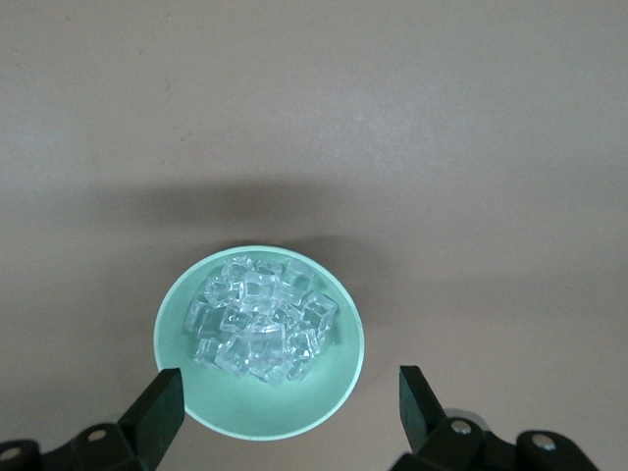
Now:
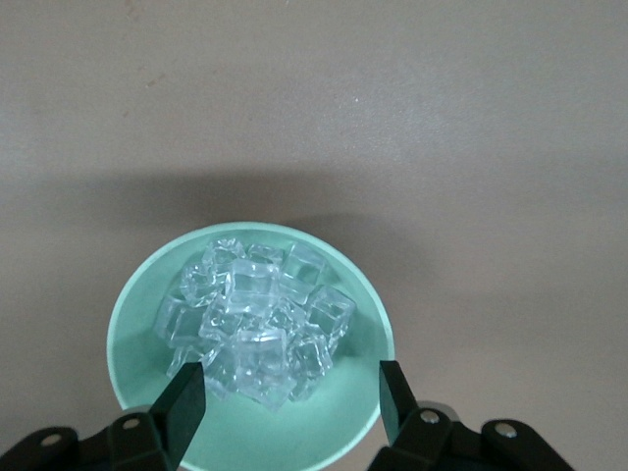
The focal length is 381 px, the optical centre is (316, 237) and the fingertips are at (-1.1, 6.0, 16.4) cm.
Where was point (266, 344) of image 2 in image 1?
[270, 334]
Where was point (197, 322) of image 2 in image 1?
[218, 319]
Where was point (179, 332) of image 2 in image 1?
[204, 327]
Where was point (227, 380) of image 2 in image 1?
[240, 363]
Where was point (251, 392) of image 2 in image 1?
[259, 372]
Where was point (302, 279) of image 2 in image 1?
[297, 286]
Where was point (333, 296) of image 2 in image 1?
[320, 299]
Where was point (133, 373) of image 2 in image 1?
[170, 357]
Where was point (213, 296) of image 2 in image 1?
[229, 300]
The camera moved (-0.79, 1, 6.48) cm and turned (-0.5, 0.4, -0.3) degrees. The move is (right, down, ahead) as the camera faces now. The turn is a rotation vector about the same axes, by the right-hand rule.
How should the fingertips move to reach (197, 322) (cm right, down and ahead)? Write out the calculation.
In image 1: (218, 319)
Lens distortion: small
Without the rotation = (218, 319) rotated by (0.5, -0.4, 0.3) degrees = (215, 315)
Shift in x = 215 - 197 = 18 px
Pixels from centre = 215 - 316 = -101 px
Depth = (focal length · move right - pixels from centre · move ahead) / shift = (381 · (-0.79) - (-101) · 6.48) / 18 = (-300.99 - (-654.48)) / 18 = 353.49 / 18 = 19.6 cm
Right of the camera = (x - centre x) · depth / focal length = (197 - 316) · 19.6 / 381 = -6.1 cm
Down from the camera = (y - centre y) · depth / focal length = (322 - 237) · 19.6 / 381 = 4.4 cm
From the fingertips = (right, down, depth) - fingertips = (-6.1, 4.4, 19.6) - (-1.1, 6.0, 16.4) = (-5.0, -1.6, 3.2) cm
Between the fingers? no
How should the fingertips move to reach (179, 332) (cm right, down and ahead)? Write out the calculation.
In image 1: (204, 327)
Lens distortion: small
Without the rotation = (204, 327) rotated by (0.5, -0.4, 0.3) degrees = (201, 323)
Shift in x = 201 - 179 = 22 px
Pixels from centre = 201 - 316 = -115 px
Depth = (focal length · move right - pixels from centre · move ahead) / shift = (381 · (-0.79) - (-115) · 6.48) / 22 = (-300.99 - (-745.2)) / 22 = 444.21 / 22 = 20.2 cm
Right of the camera = (x - centre x) · depth / focal length = (179 - 316) · 20.2 / 381 = -7.3 cm
Down from the camera = (y - centre y) · depth / focal length = (332 - 237) · 20.2 / 381 = 5.0 cm
From the fingertips = (right, down, depth) - fingertips = (-7.3, 5.0, 20.2) - (-1.1, 6.0, 16.4) = (-6.2, -1.0, 3.8) cm
Between the fingers? no
